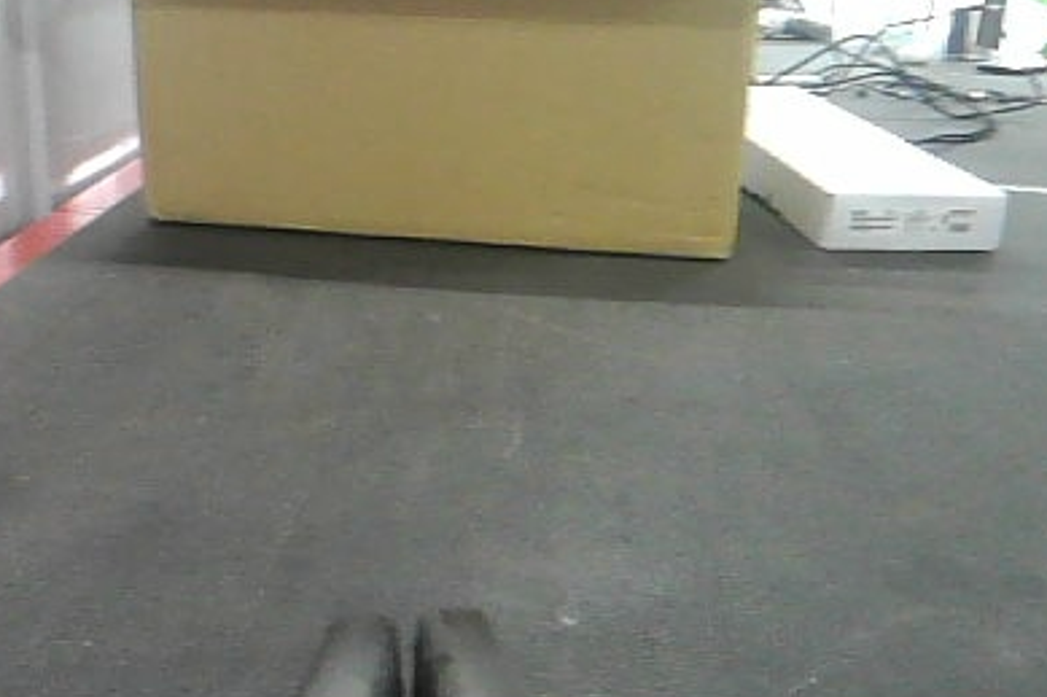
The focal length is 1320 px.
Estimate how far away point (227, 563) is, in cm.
52.7
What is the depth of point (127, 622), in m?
0.482
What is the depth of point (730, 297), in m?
0.900
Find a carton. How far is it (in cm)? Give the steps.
Location: (394, 68)
Edge pixels: (137, 46), (744, 86)
Span in the image = sqrt((744 - 137)^2 + (86 - 46)^2) = 608 px
Actual span ≈ 44.0 cm
Distance = focal length * actual span / span in the image = 1320 * 44.0 / 608 = 95.5 cm
